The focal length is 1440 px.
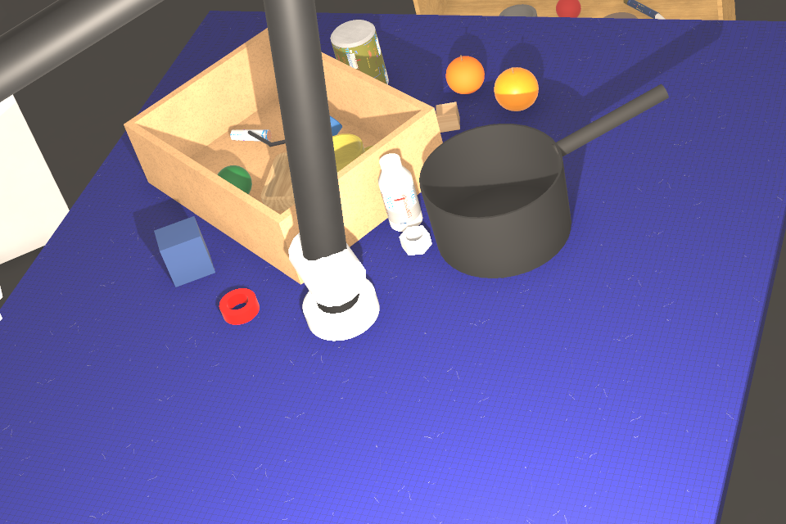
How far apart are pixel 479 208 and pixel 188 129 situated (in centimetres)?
52.2

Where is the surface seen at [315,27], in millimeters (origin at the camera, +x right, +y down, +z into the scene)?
(-91, -275, 1687)

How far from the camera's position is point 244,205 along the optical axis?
204.2 centimetres

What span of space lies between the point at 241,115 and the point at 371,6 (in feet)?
5.674

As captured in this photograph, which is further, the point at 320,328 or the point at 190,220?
the point at 190,220

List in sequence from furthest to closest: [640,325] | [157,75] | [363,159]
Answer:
[157,75] > [363,159] > [640,325]

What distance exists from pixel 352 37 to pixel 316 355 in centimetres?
59.7

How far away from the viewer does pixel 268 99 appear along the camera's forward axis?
2.399 m

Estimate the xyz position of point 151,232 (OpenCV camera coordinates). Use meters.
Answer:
(-0.373, -0.045, 2.220)

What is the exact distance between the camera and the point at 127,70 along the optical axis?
4.056 metres

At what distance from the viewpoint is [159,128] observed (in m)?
2.271

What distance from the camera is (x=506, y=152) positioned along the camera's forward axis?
81.71 inches

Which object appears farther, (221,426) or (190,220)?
(190,220)

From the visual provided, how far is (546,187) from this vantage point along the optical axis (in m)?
2.082

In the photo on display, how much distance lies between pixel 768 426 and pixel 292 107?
135.1cm

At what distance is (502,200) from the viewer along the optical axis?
2095 mm

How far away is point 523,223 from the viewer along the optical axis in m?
1.921
